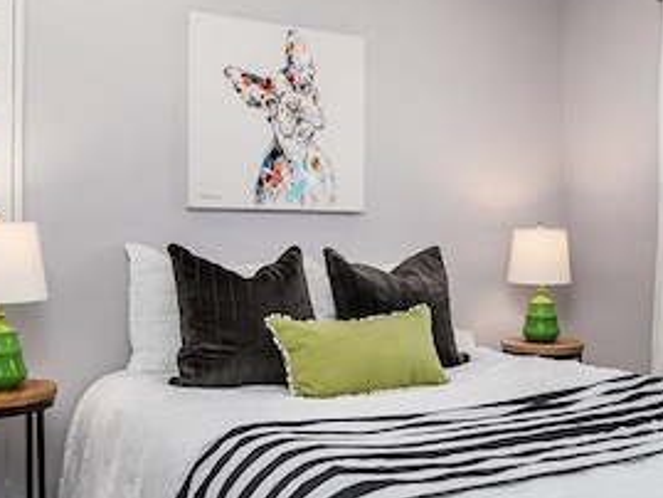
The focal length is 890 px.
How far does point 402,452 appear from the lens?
1.88 metres

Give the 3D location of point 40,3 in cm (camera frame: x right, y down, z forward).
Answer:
(-96, -82, 334)

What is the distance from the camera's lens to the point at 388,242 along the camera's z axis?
3934mm

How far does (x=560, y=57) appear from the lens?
4.47m

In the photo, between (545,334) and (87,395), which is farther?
(545,334)

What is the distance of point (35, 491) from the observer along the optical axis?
322 centimetres

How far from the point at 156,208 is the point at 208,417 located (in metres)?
1.30

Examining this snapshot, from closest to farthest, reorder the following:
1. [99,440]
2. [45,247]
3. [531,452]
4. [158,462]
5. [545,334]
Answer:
[531,452]
[158,462]
[99,440]
[45,247]
[545,334]

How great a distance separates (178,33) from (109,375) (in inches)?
50.8

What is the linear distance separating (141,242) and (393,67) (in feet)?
4.39

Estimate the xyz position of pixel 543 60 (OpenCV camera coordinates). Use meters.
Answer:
(1.05, -0.93, 4.41)

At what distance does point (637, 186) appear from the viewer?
13.2ft

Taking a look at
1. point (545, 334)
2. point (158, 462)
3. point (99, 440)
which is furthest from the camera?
point (545, 334)

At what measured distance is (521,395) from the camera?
258 centimetres

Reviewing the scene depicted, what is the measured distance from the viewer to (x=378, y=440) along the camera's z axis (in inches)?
79.6

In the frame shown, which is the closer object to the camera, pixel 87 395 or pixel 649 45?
pixel 87 395

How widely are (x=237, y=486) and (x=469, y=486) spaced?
508mm

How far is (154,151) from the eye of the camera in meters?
3.49

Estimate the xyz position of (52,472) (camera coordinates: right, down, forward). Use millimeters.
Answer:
(-970, 798, 3303)

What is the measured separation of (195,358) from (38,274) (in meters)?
0.53

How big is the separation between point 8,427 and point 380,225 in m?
1.64

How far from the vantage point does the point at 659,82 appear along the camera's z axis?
387 cm

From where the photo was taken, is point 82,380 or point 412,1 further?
point 412,1
